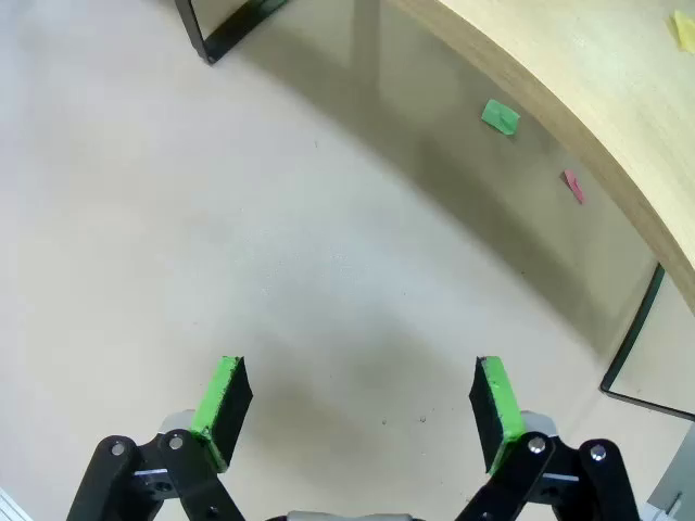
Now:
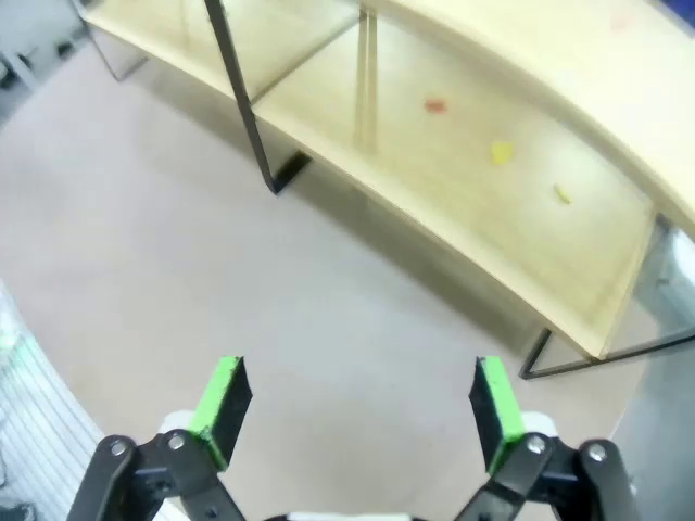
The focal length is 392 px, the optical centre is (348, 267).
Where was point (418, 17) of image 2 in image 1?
out of view
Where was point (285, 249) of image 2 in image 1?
[223, 163]
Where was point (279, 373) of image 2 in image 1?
hidden
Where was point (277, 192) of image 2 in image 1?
[215, 61]
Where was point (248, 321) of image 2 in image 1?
[157, 304]
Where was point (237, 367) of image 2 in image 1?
on the gripper
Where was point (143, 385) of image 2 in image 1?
[18, 406]
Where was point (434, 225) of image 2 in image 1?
[622, 150]
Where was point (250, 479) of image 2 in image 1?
out of view
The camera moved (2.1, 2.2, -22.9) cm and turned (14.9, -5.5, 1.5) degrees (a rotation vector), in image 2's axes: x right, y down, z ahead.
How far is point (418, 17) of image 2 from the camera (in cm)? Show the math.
Match in image 1: out of view, so can't triangulate
Depth: about 15.7 cm
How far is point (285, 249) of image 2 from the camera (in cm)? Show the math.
Match in image 1: (223, 163)
Lens distortion: too large to triangulate
Depth: about 48.7 cm
